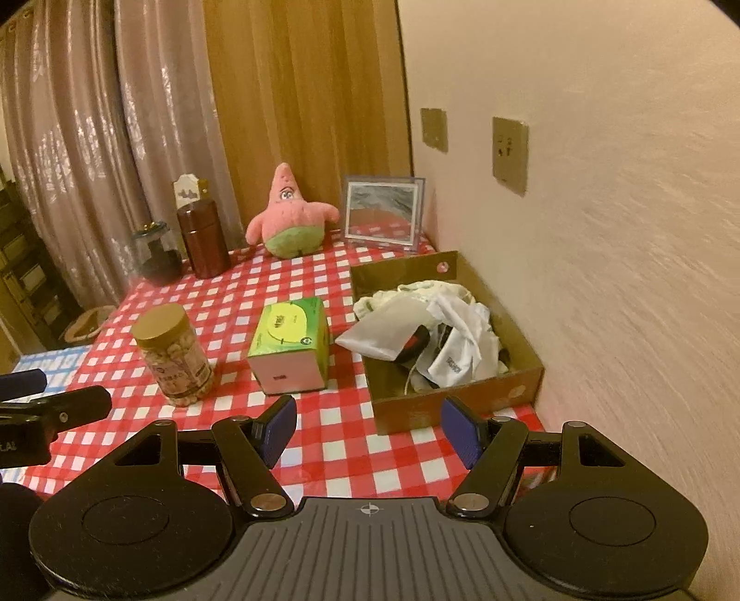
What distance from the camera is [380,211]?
0.792 metres

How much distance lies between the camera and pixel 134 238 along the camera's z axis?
75.4 cm

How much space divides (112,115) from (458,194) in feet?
6.258

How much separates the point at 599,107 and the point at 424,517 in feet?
0.981

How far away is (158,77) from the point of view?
1.216 m

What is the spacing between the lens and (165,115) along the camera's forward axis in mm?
1337

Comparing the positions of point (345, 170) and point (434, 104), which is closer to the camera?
point (434, 104)

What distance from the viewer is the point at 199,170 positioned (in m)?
1.538

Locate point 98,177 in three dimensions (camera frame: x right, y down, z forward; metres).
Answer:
(-1.547, -0.846, 1.429)

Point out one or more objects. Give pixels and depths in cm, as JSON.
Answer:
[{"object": "tissue box", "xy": [291, 347], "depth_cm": 43.6}, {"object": "cardboard box", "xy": [518, 384], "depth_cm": 38.6}]

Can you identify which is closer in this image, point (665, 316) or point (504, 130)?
point (665, 316)

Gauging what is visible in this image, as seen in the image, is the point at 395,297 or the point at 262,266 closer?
the point at 395,297

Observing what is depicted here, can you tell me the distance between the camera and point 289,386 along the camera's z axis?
0.471 metres

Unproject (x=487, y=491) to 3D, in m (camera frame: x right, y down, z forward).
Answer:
(0.024, 0.033, 0.060)

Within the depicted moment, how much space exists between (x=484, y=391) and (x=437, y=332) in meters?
0.107

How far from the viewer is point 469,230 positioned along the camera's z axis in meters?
0.573

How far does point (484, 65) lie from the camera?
34.7cm

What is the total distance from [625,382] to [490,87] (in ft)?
1.246
